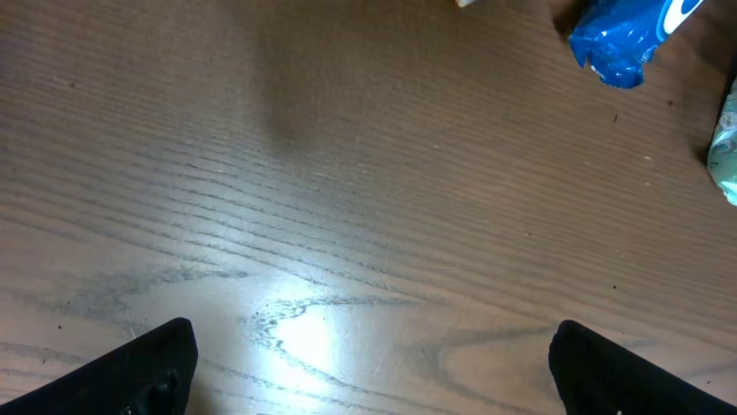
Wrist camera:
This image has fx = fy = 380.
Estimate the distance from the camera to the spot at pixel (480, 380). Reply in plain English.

The depth of the spot at pixel (480, 380) is 26.8 cm.

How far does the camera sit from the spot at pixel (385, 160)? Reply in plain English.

The depth of the spot at pixel (385, 160) is 21.5 cm.

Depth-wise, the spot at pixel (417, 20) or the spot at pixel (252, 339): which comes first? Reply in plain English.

Depth-wise, of the spot at pixel (417, 20) and the spot at pixel (252, 339), the nearer is the spot at pixel (417, 20).

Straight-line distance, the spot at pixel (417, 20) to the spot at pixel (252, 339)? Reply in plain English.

A straight line from the spot at pixel (417, 20) to the spot at pixel (252, 339) would be 20.8 cm long.

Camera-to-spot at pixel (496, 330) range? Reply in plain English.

The spot at pixel (496, 330) appears at a camera distance of 25.9 cm.

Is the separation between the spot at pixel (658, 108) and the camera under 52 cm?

yes

